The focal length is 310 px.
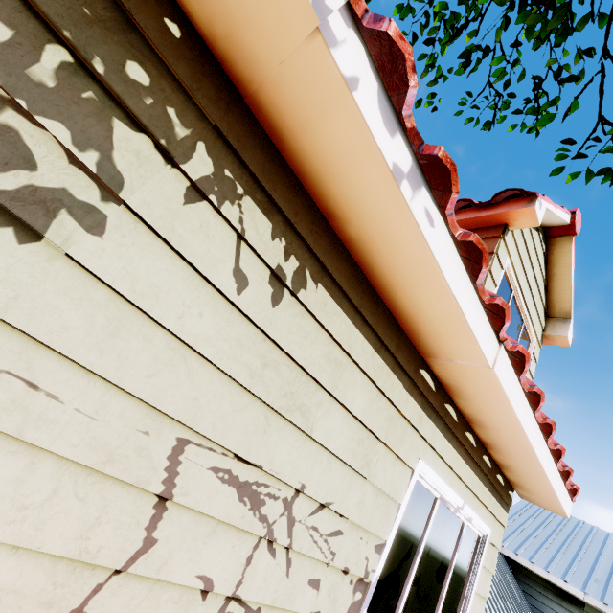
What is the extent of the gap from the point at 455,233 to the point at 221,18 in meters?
1.34

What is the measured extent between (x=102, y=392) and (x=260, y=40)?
4.44 ft

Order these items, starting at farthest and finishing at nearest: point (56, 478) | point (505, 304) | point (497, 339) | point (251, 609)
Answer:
point (497, 339)
point (505, 304)
point (251, 609)
point (56, 478)

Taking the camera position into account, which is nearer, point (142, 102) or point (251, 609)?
point (142, 102)

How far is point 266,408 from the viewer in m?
1.47

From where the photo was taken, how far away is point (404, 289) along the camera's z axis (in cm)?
180

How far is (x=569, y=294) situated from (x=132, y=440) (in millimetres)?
5355

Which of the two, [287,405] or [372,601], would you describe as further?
[372,601]

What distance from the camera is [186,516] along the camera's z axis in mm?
1244

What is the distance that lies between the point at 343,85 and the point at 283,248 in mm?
690

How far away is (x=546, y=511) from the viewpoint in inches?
599

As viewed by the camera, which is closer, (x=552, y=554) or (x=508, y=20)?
(x=508, y=20)

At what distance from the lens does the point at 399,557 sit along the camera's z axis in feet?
7.68

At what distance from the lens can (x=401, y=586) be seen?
2373mm

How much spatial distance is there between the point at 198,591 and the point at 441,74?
5486 mm

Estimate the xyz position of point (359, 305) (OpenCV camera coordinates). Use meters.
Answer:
(0.32, -0.01, 1.85)

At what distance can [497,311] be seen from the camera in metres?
2.06

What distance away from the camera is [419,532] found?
2.51 meters

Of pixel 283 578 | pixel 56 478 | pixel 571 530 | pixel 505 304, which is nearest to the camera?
pixel 56 478

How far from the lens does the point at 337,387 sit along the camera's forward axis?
1760mm

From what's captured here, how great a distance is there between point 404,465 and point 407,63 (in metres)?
2.38

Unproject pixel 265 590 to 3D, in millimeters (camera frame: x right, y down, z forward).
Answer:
(-198, 1382, 1491)

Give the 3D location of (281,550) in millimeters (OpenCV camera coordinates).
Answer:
(-129, 1239, 1558)
